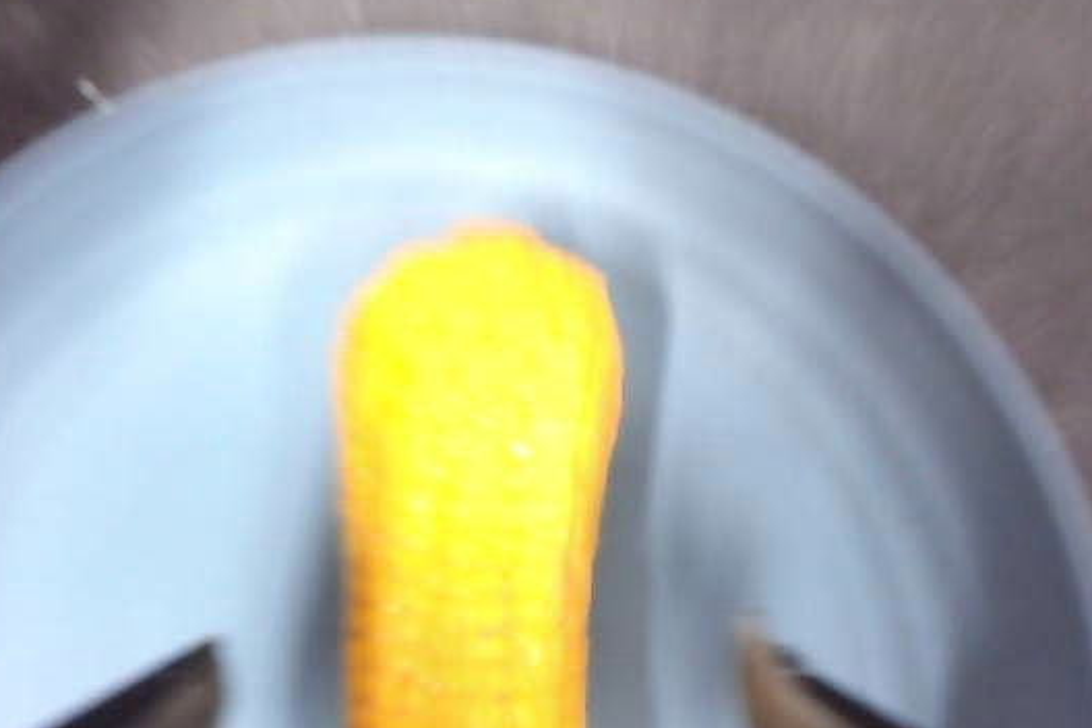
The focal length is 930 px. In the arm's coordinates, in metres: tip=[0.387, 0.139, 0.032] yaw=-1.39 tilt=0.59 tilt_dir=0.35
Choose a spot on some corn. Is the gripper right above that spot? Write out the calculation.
Corn: at (474, 673)
Going straight down, the gripper lands at: (484, 661)
Offset right in the image: about 0.000 m
Offset up in the image: about -0.001 m
Image right, in the arm's axes = (cos(yaw), sin(yaw)) = (cos(-1.39), sin(-1.39)) = (0.180, -0.984)
Image up, in the arm's axes = (-sin(yaw), cos(yaw)) = (0.984, 0.180)
Move = offset right * image right + offset up * image up = 0.000 * (0.180, -0.984) + (-0.001) * (0.984, 0.180) = (-0.001, 0.000) m
New position = tip + move = (0.387, 0.139) + (-0.001, 0.000) = (0.386, 0.139) m
Distance to move = sqrt((-0.001)^2 + 0.000^2) = 0.001 m
Lined up (within 0.02 m)? 0.001 < 0.02, so yes
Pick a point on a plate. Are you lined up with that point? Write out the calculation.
Plate: at (58, 464)
Going straight down, the gripper lands at: (484, 661)
Offset right in the image: about -0.075 m
Offset up in the image: about 0.033 m
Image right, in the arm's axes = (cos(yaw), sin(yaw)) = (cos(-1.39), sin(-1.39)) = (0.180, -0.984)
Image up, in the arm's axes = (-sin(yaw), cos(yaw)) = (0.984, 0.180)
Move = offset right * image right + offset up * image up = -0.075 * (0.180, -0.984) + 0.033 * (0.984, 0.180) = (0.019, 0.080) m
New position = tip + move = (0.387, 0.139) + (0.019, 0.080) = (0.406, 0.219) m
Distance to move = sqrt(0.019^2 + 0.080^2) = 0.082 m
Lined up (within 0.02 m)? 0.082 >= 0.02, so no
